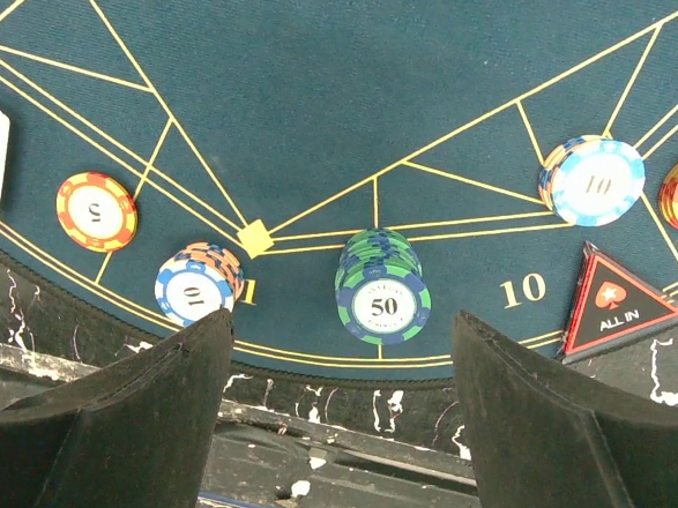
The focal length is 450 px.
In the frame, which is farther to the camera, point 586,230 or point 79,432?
point 586,230

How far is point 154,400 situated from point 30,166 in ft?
0.657

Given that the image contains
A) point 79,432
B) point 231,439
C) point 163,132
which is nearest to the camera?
point 79,432

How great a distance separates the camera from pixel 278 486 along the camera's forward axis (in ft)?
1.080

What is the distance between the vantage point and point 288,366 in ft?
0.894

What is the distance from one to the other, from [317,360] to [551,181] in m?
0.159

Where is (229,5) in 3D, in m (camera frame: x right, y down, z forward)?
(-0.047, -0.106, 0.194)

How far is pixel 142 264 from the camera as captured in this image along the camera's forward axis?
0.821ft

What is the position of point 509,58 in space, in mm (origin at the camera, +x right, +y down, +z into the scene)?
(74, -84, 195)

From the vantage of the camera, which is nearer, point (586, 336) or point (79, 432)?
point (79, 432)

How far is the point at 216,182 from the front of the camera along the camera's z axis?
0.228 m

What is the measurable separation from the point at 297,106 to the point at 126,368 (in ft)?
0.491

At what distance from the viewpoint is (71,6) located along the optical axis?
0.199m

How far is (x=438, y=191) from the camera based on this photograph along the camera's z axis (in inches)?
8.69

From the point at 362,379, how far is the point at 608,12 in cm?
21.9

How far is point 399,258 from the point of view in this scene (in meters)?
0.200

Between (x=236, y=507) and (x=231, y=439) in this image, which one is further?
(x=236, y=507)

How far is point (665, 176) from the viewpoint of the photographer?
8.24 inches

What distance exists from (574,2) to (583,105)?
4.2cm

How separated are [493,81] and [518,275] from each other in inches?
3.87

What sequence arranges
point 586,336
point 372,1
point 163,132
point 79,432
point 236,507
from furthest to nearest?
point 236,507, point 586,336, point 163,132, point 372,1, point 79,432

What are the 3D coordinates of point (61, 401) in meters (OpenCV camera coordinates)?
(-0.046, 0.025, 0.075)

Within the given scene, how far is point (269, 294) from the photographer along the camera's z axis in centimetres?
25.2
